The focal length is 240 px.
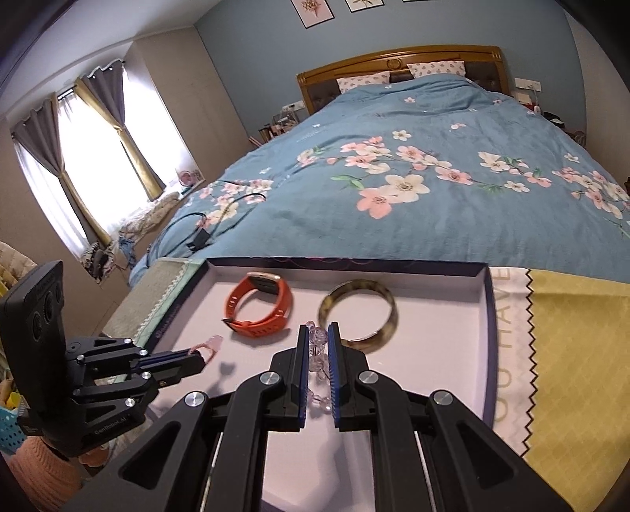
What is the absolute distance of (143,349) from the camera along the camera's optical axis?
15.5cm

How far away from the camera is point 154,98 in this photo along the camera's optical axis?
4.895 ft

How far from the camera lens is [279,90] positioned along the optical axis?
1.917m

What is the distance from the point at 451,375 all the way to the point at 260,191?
79.2 centimetres

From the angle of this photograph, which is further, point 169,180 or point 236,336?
point 169,180

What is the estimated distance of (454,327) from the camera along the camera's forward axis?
15.0cm

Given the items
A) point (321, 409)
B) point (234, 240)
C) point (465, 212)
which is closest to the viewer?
point (321, 409)

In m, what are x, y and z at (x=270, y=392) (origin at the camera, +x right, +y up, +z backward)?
(-0.015, -0.040, -0.073)

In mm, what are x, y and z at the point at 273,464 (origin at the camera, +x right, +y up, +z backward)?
(-29, -128, -122)

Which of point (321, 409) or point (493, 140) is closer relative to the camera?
point (321, 409)

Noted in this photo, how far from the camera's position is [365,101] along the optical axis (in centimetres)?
132.7

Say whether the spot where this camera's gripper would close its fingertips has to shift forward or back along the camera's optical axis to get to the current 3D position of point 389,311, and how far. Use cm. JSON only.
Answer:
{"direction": "forward", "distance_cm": 5.0}

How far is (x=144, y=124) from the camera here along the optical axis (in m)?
1.648

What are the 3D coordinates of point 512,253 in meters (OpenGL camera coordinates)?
(0.271, 0.026, -0.253)

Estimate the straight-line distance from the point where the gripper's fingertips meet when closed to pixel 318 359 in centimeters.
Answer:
3.1

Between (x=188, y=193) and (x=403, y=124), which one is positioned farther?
(x=188, y=193)

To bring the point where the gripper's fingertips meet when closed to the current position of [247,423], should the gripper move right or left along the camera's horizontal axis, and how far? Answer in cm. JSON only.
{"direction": "left", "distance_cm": 2.0}

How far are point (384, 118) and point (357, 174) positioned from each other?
56.4 centimetres

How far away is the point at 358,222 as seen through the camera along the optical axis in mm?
385

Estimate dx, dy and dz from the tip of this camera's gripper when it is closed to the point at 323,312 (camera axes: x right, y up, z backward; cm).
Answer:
(0.5, 0.5, -6.5)

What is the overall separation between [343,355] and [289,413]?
3.5cm

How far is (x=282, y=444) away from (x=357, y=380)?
0.333ft

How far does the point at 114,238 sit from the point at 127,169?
0.725 m

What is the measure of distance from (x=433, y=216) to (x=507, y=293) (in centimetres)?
22.6

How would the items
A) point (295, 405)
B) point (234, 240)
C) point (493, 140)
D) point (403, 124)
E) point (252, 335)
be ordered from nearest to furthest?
point (295, 405), point (252, 335), point (234, 240), point (493, 140), point (403, 124)

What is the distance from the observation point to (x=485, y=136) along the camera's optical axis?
571 millimetres

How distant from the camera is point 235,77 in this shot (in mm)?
1906
